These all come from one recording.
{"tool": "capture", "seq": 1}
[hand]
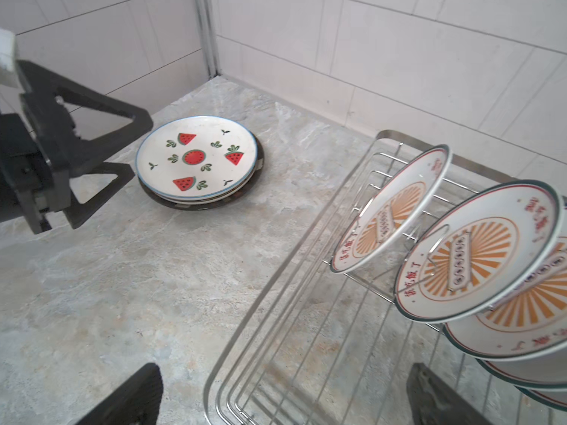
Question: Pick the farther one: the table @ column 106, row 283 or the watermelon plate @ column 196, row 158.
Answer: The watermelon plate

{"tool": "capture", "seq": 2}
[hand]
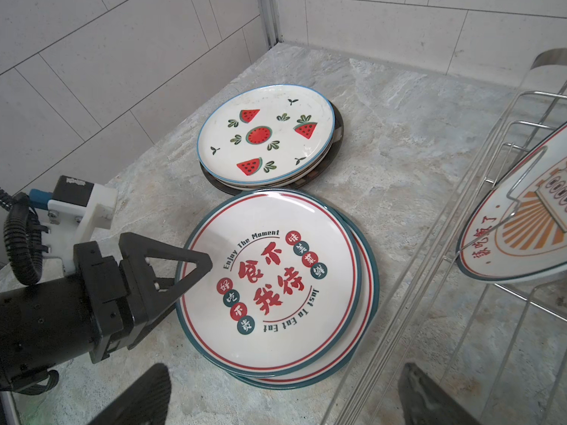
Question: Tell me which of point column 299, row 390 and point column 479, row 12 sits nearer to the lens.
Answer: Point column 299, row 390

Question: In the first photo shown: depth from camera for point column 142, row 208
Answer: 42.9 centimeters

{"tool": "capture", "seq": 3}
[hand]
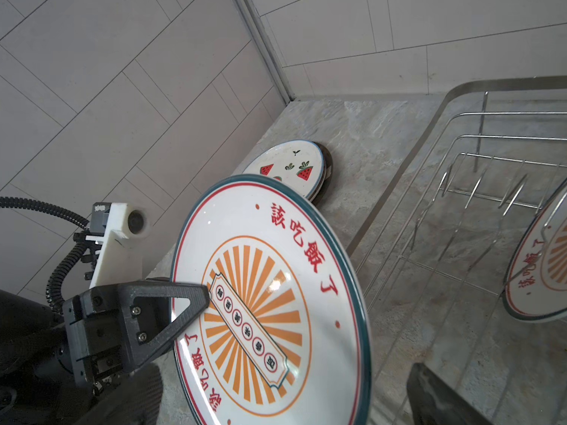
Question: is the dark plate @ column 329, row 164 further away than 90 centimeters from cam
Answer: No

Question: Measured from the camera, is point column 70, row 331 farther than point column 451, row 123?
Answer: No

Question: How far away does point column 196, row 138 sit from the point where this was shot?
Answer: 67.3 centimeters

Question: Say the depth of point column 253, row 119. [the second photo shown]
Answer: 42.2 centimeters

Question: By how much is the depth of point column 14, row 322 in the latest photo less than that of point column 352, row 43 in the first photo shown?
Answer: 31.2 centimeters

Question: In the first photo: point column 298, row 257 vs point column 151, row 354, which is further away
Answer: Point column 298, row 257

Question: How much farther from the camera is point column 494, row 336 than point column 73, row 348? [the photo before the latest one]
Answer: 5.9 centimeters

